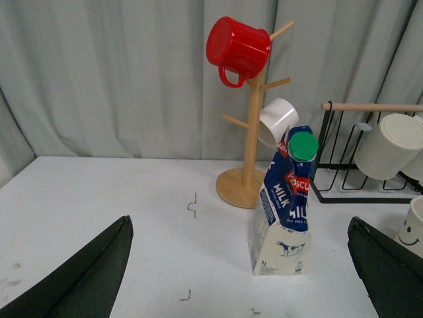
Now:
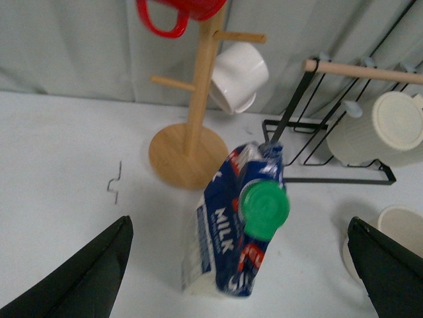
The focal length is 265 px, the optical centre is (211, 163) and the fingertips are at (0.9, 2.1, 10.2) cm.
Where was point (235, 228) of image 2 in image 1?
[289, 192]
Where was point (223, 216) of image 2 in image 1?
[279, 188]
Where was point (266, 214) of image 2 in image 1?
[304, 147]
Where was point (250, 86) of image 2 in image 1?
[287, 125]
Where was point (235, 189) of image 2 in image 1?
[285, 168]
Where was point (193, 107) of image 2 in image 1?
[248, 141]
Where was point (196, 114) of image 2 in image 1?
[251, 147]
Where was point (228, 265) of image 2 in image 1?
[287, 210]
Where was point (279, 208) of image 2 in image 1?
[312, 144]
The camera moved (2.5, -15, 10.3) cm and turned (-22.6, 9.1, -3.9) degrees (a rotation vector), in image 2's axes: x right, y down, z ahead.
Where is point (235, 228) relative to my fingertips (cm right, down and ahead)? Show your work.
Same point in image 1: (289, 192)
Lens distortion: small
Without the rotation = (289, 192) rotated by (22.6, -9.1, 3.9) degrees = (248, 90)
Shift in y = 90 - 228 = -138 px
Pixels from centre = 90 - 163 = -73 px
Depth = (focal length · move down - pixels from centre · move ahead) / shift = (265 · (-15) - (-73) · 10.3) / (-138) = (-3975 - (-751.9)) / (-138) = -3223.1 / (-138) = 23.4 cm
Right of the camera = (x - centre x) · depth / focal length = (235 - 211) · 23.4 / 265 = 2.1 cm
Down from the camera = (y - centre y) · depth / focal length = (228 - 163) · 23.4 / 265 = 5.7 cm
Offset = (right, down, depth) - fingertips = (2.1, 5.7, 23.4) - (0.9, 2.1, 10.2) = (1.2, 3.6, 13.2) cm
Between the fingers? no
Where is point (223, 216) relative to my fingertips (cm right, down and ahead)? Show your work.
Same point in image 1: (279, 188)
Lens distortion: small
Without the rotation = (279, 188) rotated by (22.6, -9.1, 3.9) degrees = (239, 85)
Shift in y = 85 - 216 = -131 px
Pixels from centre = 85 - 163 = -78 px
Depth = (focal length · move down - pixels from centre · move ahead) / shift = (265 · (-15) - (-78) · 10.3) / (-131) = (-3975 - (-803.4)) / (-131) = -3171.6 / (-131) = 24.2 cm
Right of the camera = (x - centre x) · depth / focal length = (223 - 211) · 24.2 / 265 = 1.1 cm
Down from the camera = (y - centre y) · depth / focal length = (216 - 163) · 24.2 / 265 = 4.8 cm
Offset = (right, down, depth) - fingertips = (1.1, 4.8, 24.2) - (0.9, 2.1, 10.2) = (0.2, 2.7, 14.0) cm
Between the fingers? no
